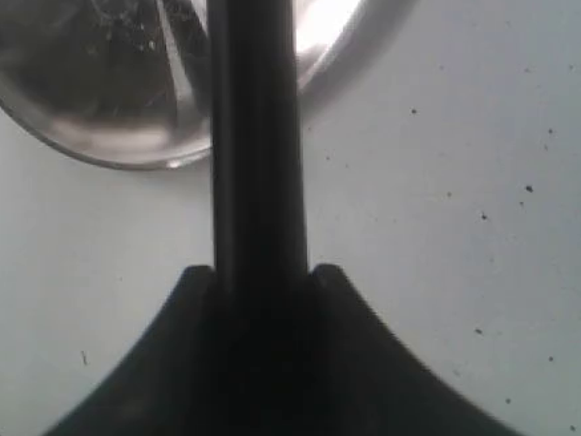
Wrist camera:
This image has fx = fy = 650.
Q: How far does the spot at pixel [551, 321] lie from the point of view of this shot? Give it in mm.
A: Maybe 214 millimetres.
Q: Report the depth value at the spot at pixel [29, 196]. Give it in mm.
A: 332 millimetres or so.
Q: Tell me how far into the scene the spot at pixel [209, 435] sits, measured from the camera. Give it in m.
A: About 0.072 metres from the camera.
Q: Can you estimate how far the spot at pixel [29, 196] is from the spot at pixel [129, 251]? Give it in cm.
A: 7.2 centimetres or so.
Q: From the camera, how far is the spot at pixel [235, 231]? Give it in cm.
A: It's roughly 10.5 centimetres from the lens.
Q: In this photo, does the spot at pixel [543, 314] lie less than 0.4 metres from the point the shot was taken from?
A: yes
